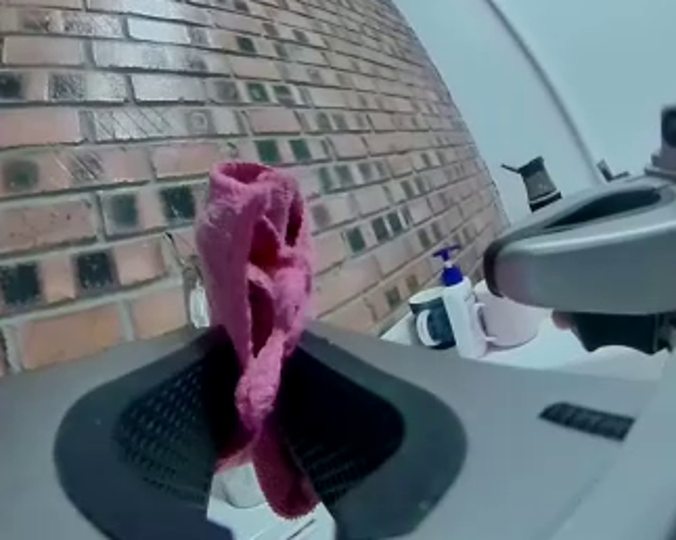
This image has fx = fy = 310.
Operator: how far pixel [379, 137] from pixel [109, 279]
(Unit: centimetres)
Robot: Straight line: 66.8 centimetres.
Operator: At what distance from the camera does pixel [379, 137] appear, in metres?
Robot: Close to 0.741 metres.
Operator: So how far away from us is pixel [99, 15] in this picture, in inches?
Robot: About 10.5 inches from the camera.
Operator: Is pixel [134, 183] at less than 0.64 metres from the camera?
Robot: Yes.
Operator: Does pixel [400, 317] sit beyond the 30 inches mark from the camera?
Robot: No.
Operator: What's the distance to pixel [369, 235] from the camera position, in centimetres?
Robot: 62.7 centimetres, roughly.
